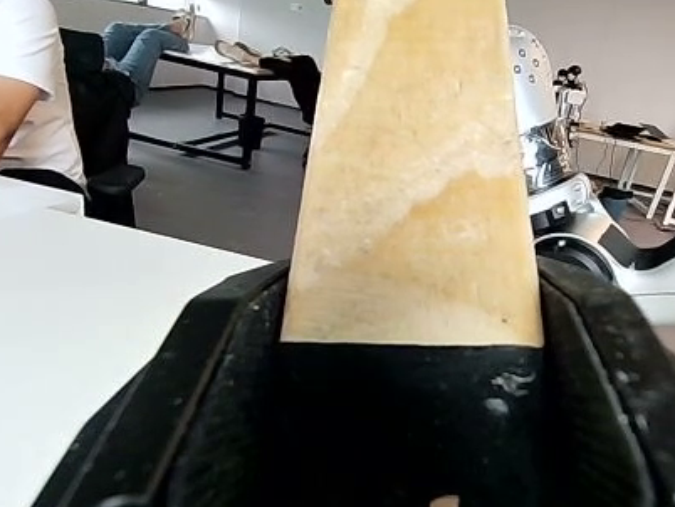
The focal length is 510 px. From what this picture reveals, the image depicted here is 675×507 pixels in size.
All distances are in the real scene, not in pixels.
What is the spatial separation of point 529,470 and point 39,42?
1.34 meters

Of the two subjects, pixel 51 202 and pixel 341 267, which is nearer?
pixel 341 267

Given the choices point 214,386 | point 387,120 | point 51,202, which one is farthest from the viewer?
point 51,202

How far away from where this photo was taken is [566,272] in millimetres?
74

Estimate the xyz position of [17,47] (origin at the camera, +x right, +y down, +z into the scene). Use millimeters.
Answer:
(-644, -420, 1116)

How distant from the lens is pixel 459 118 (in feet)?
0.26

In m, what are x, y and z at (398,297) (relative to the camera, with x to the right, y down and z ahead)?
(0.009, 0.007, 0.074)

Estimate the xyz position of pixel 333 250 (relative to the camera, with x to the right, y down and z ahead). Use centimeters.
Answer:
(0.0, 0.0, 7.8)

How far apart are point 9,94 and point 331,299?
4.113 ft

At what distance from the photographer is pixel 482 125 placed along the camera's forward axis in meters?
0.08

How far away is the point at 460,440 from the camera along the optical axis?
0.07 meters

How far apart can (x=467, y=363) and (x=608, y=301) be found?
0.069ft

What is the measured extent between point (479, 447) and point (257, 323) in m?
0.04

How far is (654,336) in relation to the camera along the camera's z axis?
0.06 metres

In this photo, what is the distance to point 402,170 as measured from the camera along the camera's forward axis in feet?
0.26

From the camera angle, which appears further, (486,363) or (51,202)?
(51,202)

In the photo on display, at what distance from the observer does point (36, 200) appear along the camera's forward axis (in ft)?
2.68

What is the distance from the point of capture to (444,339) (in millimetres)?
71

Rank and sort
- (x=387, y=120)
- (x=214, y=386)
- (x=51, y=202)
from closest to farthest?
(x=214, y=386) → (x=387, y=120) → (x=51, y=202)

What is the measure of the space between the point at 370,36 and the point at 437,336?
0.05 m

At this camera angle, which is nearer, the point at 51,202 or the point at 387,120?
the point at 387,120

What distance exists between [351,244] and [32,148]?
1.32 m

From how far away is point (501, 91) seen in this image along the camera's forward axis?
0.08m
